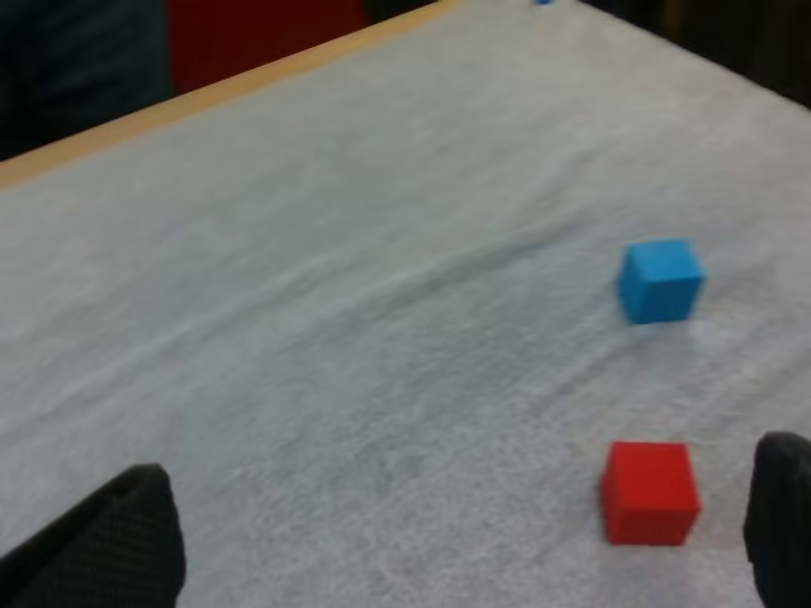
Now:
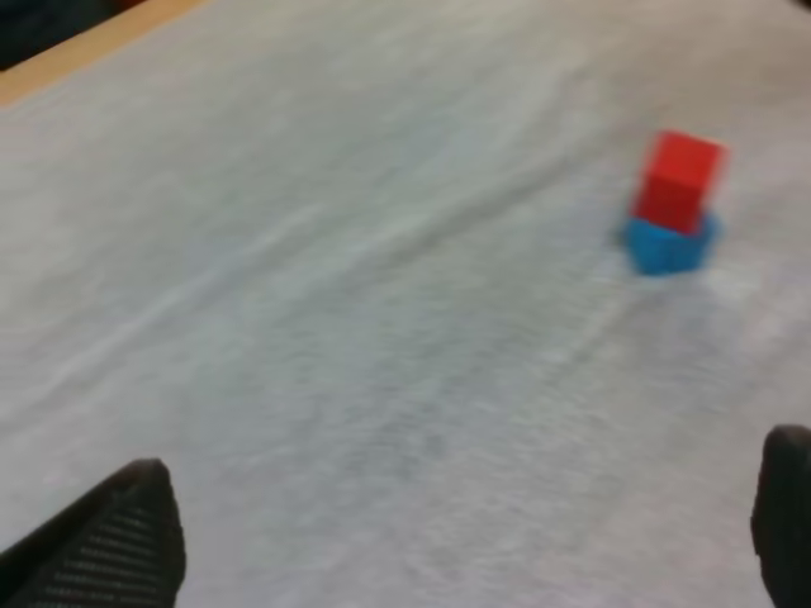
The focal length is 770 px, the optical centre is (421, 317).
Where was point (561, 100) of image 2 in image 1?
[564, 176]
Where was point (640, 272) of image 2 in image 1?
[628, 321]
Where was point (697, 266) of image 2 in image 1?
[682, 318]
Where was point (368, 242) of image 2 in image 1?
[370, 289]
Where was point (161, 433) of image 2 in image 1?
[157, 444]
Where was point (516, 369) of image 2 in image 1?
[499, 400]
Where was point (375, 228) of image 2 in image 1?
[379, 278]
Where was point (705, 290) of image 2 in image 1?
[688, 338]
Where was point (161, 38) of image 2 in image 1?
[208, 126]
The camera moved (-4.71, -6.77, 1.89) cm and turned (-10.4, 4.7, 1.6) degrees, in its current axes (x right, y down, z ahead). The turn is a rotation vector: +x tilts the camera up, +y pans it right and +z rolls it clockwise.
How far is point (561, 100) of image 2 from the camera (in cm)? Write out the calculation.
In image 1: (564, 176)
Lens distortion: small
Without the rotation = (564, 176) rotated by (10.4, -4.7, -1.6) degrees = (499, 24)
Parallax in y = 24 − 100 = -76 px
Pixels from centre = 24 − 317 = -293 px
Depth = (focal length × move down − pixels from centre × move ahead) / parallax = (770 × (-6.77) − (-293) × 1.89) / (-76) = (-5212.9 − (-553.77)) / (-76) = -4659.13 / (-76) = 61.3 cm
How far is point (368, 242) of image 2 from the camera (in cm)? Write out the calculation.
In image 1: (370, 289)
Lens distortion: small
Without the rotation = (370, 289) rotated by (10.4, -4.7, -1.6) degrees = (301, 148)
Parallax in y = 148 − 242 = -94 px
Pixels from centre = 148 − 317 = -169 px
Depth = (focal length × move down − pixels from centre × move ahead) / parallax = (770 × (-6.77) − (-169) × 1.89) / (-94) = (-5212.9 − (-319.41)) / (-94) = -4893.49 / (-94) = 52.1 cm
